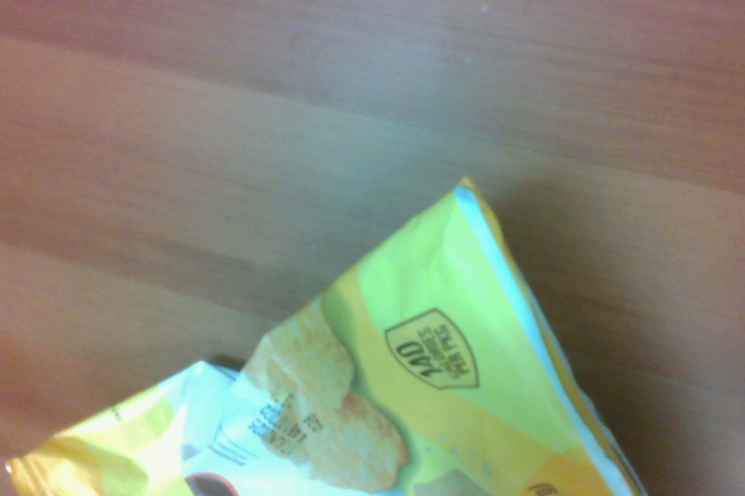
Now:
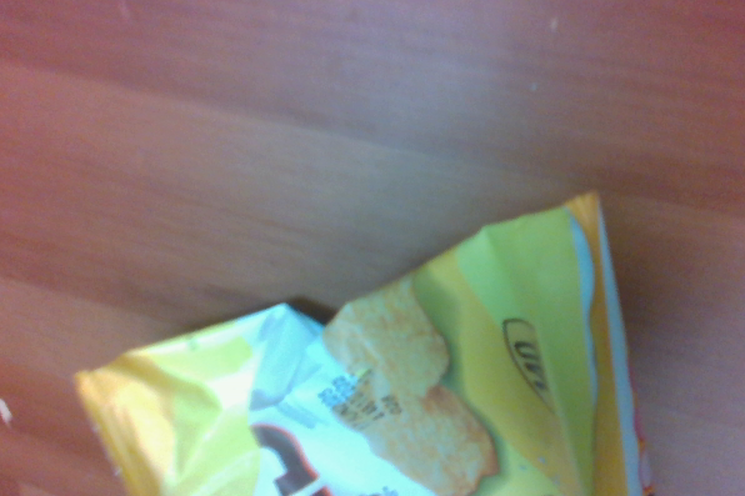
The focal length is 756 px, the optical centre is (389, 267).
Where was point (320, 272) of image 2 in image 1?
[274, 230]
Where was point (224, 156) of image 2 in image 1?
[190, 119]
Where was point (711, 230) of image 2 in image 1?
[617, 189]
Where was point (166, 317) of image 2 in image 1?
[125, 275]
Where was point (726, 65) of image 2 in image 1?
[628, 43]
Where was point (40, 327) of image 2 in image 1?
[0, 286]
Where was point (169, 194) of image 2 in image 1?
[136, 154]
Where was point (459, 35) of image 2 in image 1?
[406, 12]
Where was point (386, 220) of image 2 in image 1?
[337, 180]
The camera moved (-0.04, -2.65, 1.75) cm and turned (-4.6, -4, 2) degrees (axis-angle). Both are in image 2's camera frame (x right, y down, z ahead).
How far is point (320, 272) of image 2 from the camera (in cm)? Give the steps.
In image 1: (274, 230)
Lens distortion: small
With the camera's turn undone = (274, 230) rotated by (4.6, 4, -2) degrees = (325, 172)
Parallax in y = 172 - 272 = -100 px
Pixels from centre = 172 - 267 = -95 px
Depth = (focal length * move down - pixels from centre * move ahead) / parallax = (756 * (-2.65) - (-95) * 1.75) / (-100) = (-2003.4 - (-166.25)) / (-100) = -1837.15 / (-100) = 18.4 cm
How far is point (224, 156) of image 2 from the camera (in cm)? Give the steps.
In image 1: (190, 119)
Lens distortion: small
With the camera's turn undone = (190, 119) rotated by (4.6, 4, -2) degrees = (236, 64)
Parallax in y = 64 - 156 = -92 px
Pixels from centre = 64 - 267 = -203 px
Depth = (focal length * move down - pixels from centre * move ahead) / parallax = (756 * (-2.65) - (-203) * 1.75) / (-92) = (-2003.4 - (-355.25)) / (-92) = -1648.15 / (-92) = 17.9 cm
